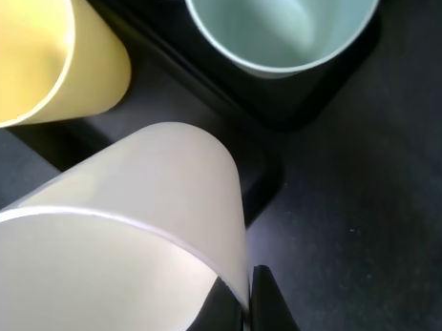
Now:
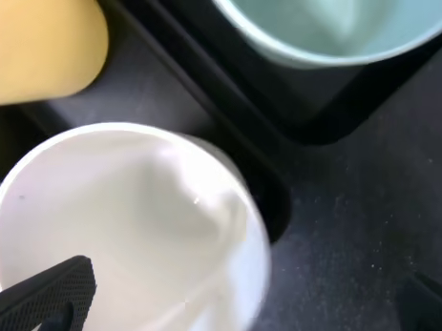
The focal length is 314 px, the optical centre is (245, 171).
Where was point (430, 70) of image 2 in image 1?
[374, 70]
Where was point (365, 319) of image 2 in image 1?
[352, 275]
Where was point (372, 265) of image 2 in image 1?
[352, 229]
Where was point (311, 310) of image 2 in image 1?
[307, 272]
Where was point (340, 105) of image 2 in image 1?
[309, 104]
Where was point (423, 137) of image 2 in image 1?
[377, 122]
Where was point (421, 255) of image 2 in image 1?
[390, 217]
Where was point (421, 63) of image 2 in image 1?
[367, 66]
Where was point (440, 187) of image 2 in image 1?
[396, 160]
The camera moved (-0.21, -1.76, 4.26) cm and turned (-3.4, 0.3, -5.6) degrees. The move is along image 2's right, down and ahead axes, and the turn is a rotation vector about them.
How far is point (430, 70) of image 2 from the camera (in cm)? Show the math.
In image 1: (374, 70)
Lens distortion: small
Corrected for the turn = (374, 70) rotated by (3.4, -0.3, 5.6) degrees = (385, 63)
Disparity in x = 385 - 430 = -45 px
Pixels from centre = 385 - 245 = 140 px
Depth = (focal length · move right - pixels from centre · move ahead) / disparity = (314 · (-0.21) - 140 · 4.26) / (-45) = (-65.94 - 596.4) / (-45) = -662.34 / (-45) = 14.7 cm
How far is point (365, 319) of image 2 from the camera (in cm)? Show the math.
In image 1: (352, 275)
Lens distortion: small
Corrected for the turn = (352, 275) rotated by (3.4, -0.3, 5.6) degrees = (339, 264)
Disparity in y = 264 - 319 = -55 px
Pixels from centre = 264 - 171 = 93 px
Depth = (focal length · move down - pixels from centre · move ahead) / disparity = (314 · (-1.76) - 93 · 4.26) / (-55) = (-552.64 - 396.18) / (-55) = -948.82 / (-55) = 17.3 cm
